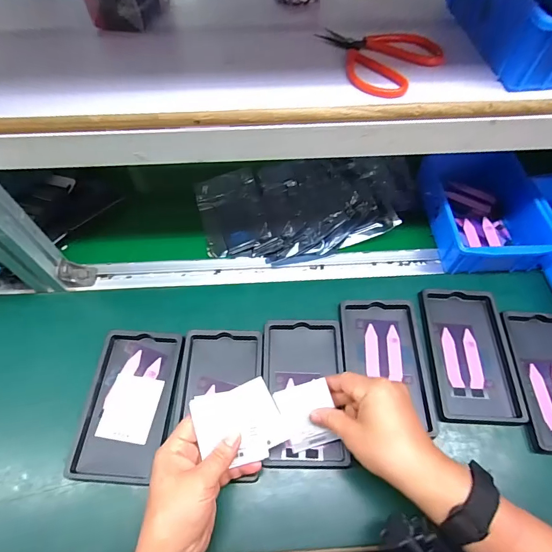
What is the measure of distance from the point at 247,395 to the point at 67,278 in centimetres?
30.3

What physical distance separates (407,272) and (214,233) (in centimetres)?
27.9

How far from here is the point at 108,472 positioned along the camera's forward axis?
15.02 inches

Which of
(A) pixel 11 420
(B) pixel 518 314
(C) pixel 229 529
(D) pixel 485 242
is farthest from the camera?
(D) pixel 485 242

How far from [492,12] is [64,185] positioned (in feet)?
1.81

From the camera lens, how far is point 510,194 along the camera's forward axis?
533mm

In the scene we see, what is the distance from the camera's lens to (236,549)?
1.159 feet

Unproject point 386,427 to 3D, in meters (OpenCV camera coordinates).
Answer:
(0.094, 0.129, 0.316)

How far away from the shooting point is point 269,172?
1.863 feet

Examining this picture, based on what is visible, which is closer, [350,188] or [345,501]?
[345,501]

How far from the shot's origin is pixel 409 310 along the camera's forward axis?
461 millimetres

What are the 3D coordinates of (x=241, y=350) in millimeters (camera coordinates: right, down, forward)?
(-41, 90, 444)

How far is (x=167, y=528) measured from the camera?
0.928 feet

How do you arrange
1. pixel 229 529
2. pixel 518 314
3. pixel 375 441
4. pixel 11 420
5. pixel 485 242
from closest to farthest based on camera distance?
pixel 375 441 → pixel 229 529 → pixel 11 420 → pixel 518 314 → pixel 485 242

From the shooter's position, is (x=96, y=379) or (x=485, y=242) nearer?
(x=96, y=379)

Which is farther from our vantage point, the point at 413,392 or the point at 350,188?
the point at 350,188

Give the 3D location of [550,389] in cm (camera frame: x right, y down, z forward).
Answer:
(31.6, 13.1, 42.6)

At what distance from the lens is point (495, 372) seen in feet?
1.42

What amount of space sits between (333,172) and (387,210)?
9.7 centimetres

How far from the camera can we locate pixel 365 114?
335mm

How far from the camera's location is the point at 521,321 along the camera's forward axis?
0.47 m

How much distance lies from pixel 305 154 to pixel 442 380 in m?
0.44

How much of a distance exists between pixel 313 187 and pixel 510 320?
1.032ft
